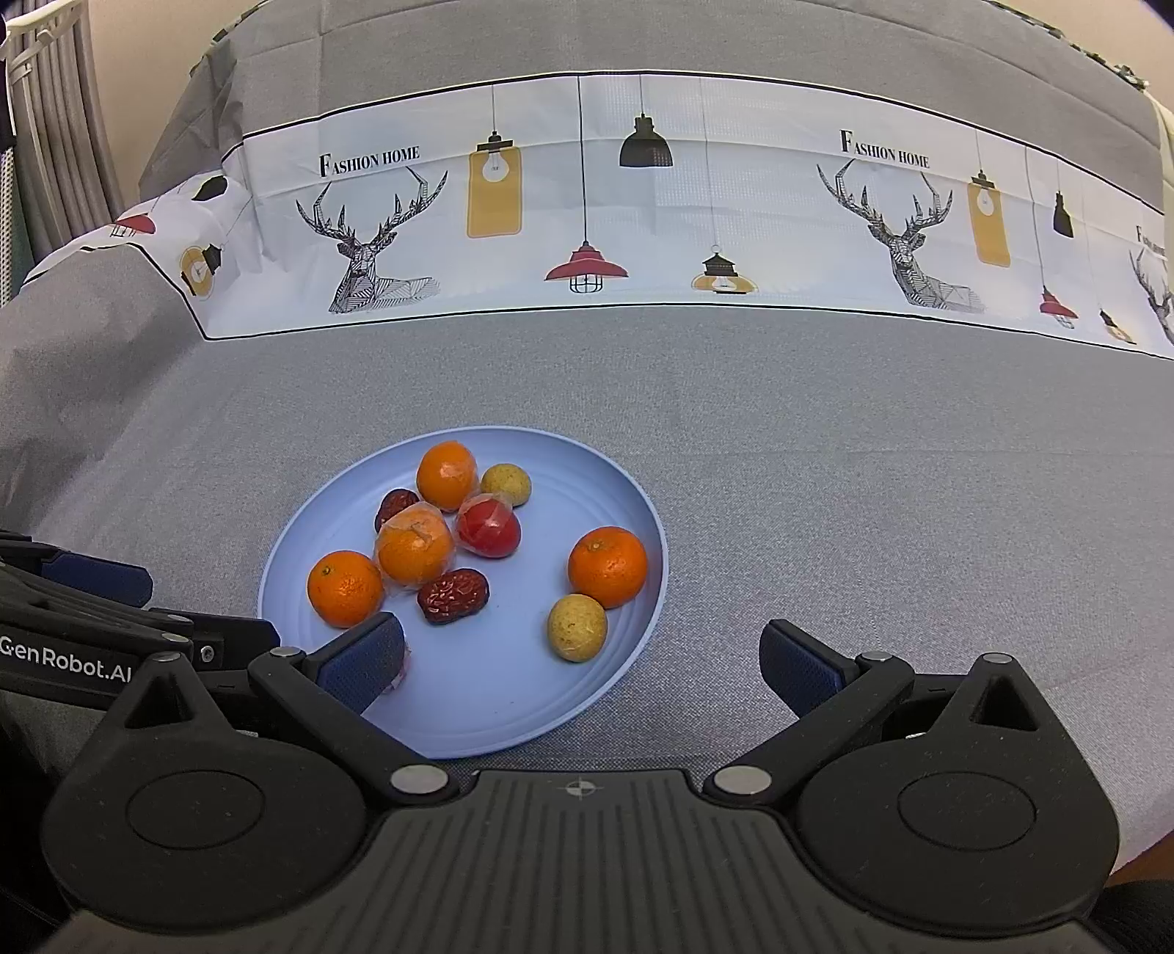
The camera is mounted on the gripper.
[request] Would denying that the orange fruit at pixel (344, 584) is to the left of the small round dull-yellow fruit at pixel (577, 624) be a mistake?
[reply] yes
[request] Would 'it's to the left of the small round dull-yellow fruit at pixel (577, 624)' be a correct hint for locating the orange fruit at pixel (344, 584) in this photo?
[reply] yes
